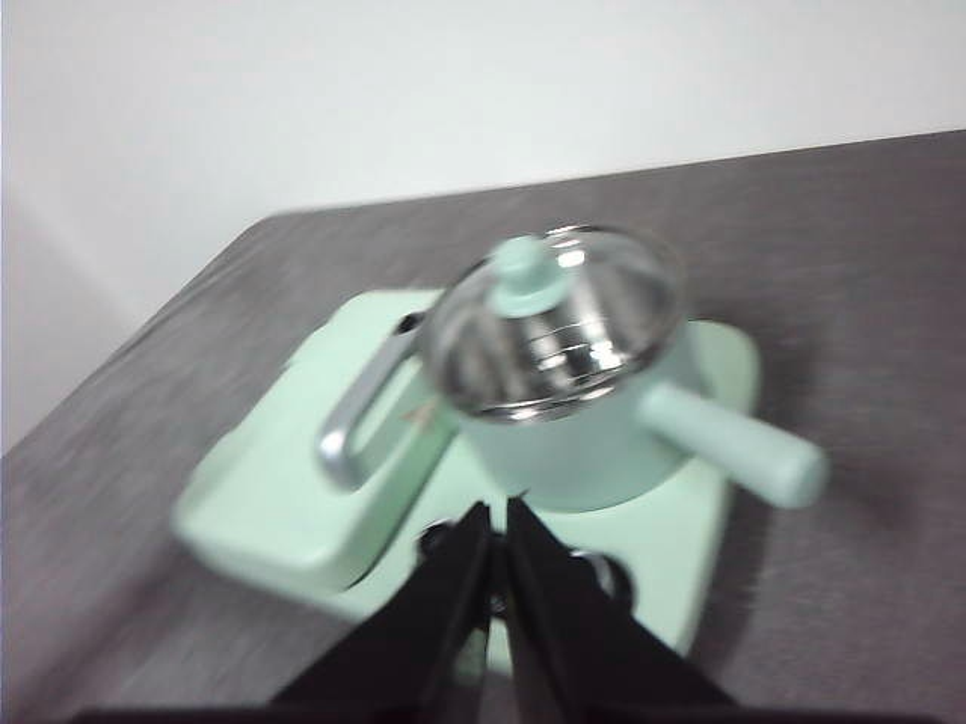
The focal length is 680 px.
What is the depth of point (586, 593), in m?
0.088
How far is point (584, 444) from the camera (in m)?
0.350
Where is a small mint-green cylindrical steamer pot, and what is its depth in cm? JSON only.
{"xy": [581, 400], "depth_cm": 33.1}
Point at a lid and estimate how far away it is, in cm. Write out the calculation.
Position in the image: (568, 309)
Edges: (432, 381), (672, 256)
Size in the image = sqrt((672 - 432)**2 + (381 - 256)**2) = 271 px
Actual size ~ 15.2 cm
Depth = focal length * actual size / size in the image = 680 * 15.2 / 271 = 38.1 cm
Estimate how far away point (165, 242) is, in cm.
130.4
